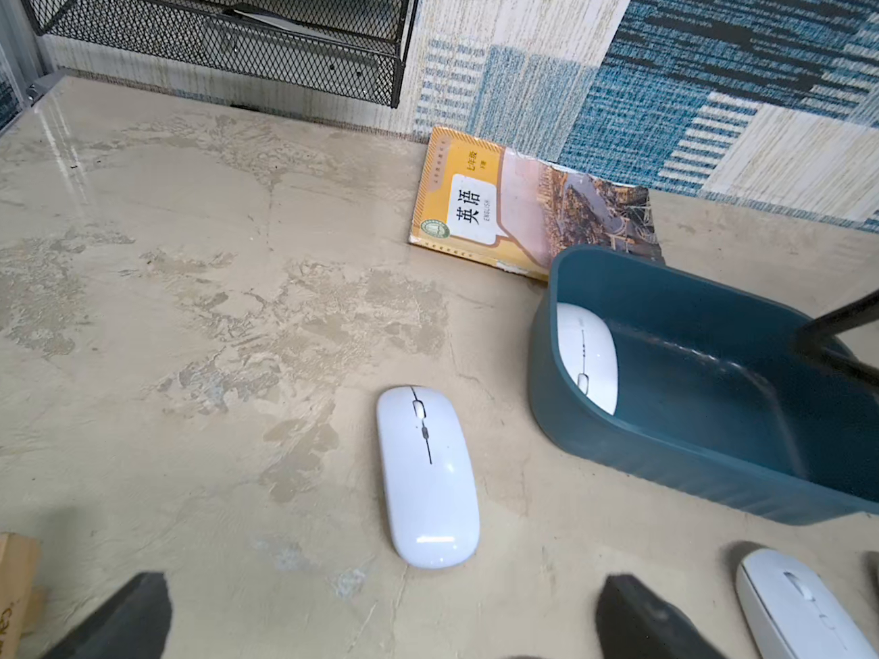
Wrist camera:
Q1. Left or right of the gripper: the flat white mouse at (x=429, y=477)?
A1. right

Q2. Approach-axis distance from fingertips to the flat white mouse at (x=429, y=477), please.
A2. 5.5 in

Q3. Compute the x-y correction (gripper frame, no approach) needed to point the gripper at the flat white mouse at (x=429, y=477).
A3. 0.9 in to the right; 4.0 in down

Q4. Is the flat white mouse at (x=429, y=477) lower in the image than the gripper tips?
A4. no

